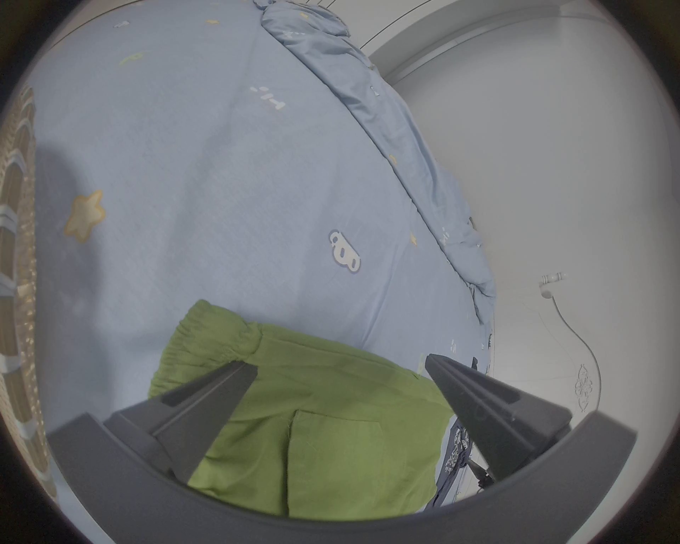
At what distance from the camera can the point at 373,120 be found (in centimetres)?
31.5

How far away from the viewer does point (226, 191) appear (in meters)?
0.127

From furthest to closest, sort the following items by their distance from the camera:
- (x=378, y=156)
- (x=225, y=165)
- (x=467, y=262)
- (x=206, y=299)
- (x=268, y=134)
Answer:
1. (x=467, y=262)
2. (x=378, y=156)
3. (x=268, y=134)
4. (x=225, y=165)
5. (x=206, y=299)

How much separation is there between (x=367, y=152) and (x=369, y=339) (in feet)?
1.030

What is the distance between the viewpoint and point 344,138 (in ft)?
0.840

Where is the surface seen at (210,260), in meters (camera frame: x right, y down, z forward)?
(-0.092, -0.008, 0.112)

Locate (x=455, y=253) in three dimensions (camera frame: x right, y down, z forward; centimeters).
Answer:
(33.9, -5.6, 48.1)

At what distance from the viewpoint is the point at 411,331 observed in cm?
27.0

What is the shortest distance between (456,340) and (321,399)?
1.490 feet

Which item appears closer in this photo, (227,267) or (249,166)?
(227,267)

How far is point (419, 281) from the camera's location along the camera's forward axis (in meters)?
0.321

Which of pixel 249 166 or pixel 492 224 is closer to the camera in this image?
pixel 249 166

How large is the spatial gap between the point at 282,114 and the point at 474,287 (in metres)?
0.833

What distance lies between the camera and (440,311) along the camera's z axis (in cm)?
37.0

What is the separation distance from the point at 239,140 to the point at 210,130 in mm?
31

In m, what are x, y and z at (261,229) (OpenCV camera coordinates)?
(-0.065, -0.036, 0.143)

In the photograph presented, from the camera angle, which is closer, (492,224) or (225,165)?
(225,165)

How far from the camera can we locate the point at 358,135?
0.292m

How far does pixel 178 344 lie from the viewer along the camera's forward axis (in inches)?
3.17

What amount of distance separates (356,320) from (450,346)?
0.342m

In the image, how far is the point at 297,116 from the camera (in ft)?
0.648

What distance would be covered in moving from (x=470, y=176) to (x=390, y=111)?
1.140m

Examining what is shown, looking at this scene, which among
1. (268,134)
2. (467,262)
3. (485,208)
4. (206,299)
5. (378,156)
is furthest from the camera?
(485,208)
